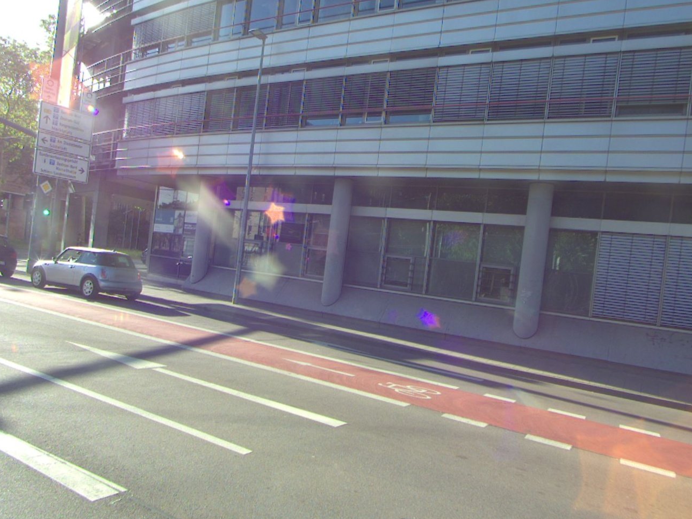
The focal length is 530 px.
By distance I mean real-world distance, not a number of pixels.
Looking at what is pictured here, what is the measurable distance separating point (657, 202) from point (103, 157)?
23.9m

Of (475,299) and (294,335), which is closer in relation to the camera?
(294,335)

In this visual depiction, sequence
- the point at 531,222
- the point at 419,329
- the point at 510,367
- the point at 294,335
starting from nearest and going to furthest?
the point at 510,367
the point at 294,335
the point at 531,222
the point at 419,329

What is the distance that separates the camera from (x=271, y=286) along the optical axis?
60.2 ft

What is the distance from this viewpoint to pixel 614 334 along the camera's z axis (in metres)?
13.3

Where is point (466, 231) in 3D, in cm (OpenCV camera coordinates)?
(355, -78, 1586)

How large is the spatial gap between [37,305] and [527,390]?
35.2 ft

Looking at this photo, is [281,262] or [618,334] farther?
[281,262]

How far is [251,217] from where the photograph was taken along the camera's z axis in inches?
786

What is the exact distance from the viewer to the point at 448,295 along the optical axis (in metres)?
15.8

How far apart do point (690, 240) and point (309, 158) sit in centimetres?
1053

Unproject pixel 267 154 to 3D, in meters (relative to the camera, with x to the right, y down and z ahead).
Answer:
(-2.65, -3.38, 17.78)

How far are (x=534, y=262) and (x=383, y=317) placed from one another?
445 centimetres

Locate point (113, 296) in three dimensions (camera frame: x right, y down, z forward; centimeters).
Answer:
(-744, 115, 1665)

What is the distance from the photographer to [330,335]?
13.6 meters

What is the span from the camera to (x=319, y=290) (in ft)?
57.2

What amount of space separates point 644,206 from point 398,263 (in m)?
6.79

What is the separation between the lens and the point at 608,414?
8.49 metres

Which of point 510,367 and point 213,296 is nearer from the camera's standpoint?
point 510,367

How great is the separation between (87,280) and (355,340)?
313 inches

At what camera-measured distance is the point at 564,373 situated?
11.5 meters

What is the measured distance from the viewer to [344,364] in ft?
31.6

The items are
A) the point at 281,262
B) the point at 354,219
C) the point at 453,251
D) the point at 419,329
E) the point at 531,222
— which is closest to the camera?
the point at 531,222
